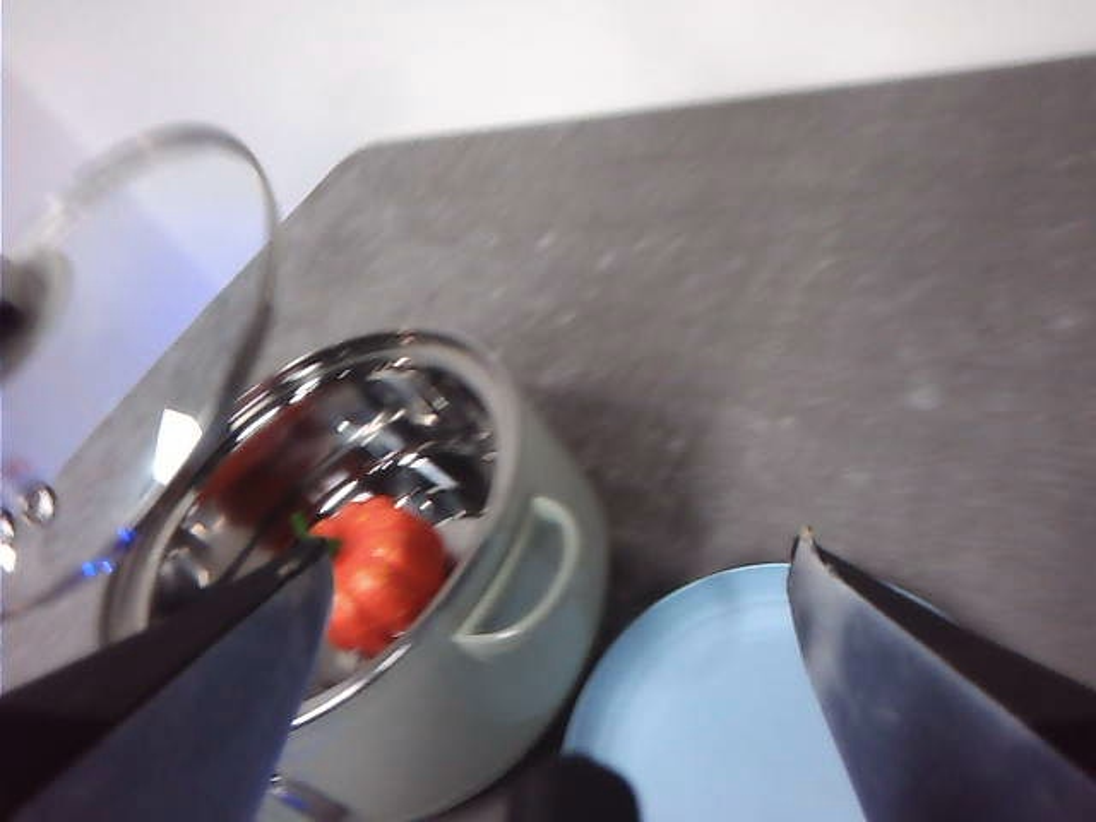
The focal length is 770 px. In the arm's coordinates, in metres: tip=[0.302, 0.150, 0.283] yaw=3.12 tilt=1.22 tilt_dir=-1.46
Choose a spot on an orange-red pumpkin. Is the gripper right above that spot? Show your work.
Orange-red pumpkin: pixel (382, 567)
Going straight down, the gripper lands: below the picture
Error right in the picture ≈ -0.154 m
Error up in the picture ≈ 0.149 m
Picture right, in the arm's axes = (cos(yaw), sin(yaw)) = (cos(3.12), sin(3.12)) = (-1.000, 0.022)
Picture up, in the arm's axes = (-sin(yaw), cos(yaw)) = (-0.022, -1.000)
Move = error right × picture right + error up × picture up = -0.154 × (-1.000, 0.022) + 0.149 × (-0.022, -1.000) = (0.151, -0.152) m
Target = tip + move = (0.302, 0.150) + (0.151, -0.152) = (0.453, -0.002) m
Distance to move = √(0.151² + (-0.152)²) = 0.214 m
Lined up (within 0.02 m)? 0.214 ≥ 0.02, so no
